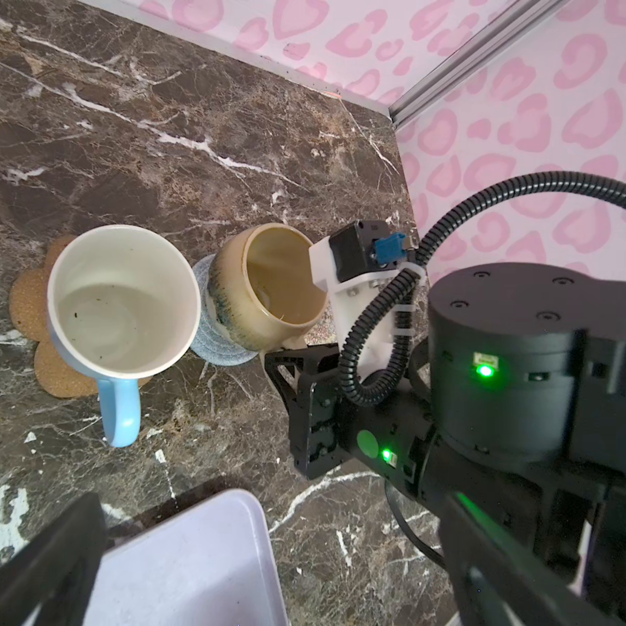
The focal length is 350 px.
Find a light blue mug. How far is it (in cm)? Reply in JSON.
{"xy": [134, 311], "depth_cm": 29.2}
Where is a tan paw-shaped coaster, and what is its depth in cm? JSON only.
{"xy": [64, 383], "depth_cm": 26.2}
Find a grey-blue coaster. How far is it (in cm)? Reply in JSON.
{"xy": [211, 344], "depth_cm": 33.4}
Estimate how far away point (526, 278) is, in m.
0.138
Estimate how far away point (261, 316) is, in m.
0.267
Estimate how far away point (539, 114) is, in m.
0.507
